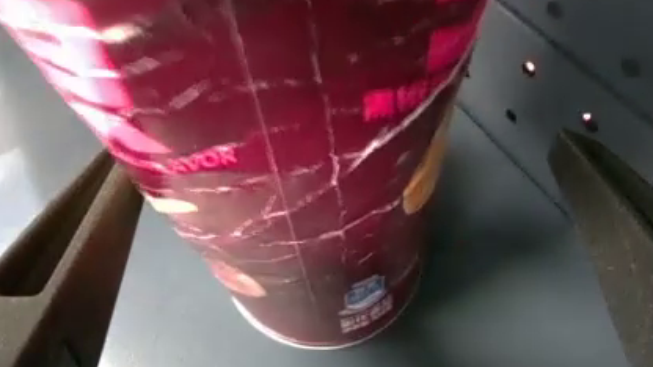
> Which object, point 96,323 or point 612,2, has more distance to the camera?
Point 612,2.
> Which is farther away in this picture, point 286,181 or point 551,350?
Point 551,350.
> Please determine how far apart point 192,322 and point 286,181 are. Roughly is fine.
About 118 millimetres.
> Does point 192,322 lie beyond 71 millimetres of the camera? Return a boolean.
True
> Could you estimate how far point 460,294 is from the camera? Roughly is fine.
About 174 millimetres.
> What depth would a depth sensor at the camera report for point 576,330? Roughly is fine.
About 165 millimetres.
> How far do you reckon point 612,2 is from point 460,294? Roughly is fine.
About 99 millimetres.
